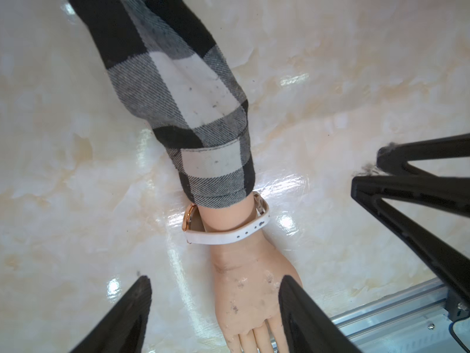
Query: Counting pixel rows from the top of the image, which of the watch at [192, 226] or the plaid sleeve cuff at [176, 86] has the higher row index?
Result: the watch
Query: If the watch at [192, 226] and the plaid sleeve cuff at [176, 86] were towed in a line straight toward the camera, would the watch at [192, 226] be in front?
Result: no
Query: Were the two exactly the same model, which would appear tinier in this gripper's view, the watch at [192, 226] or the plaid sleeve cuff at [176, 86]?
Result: the watch
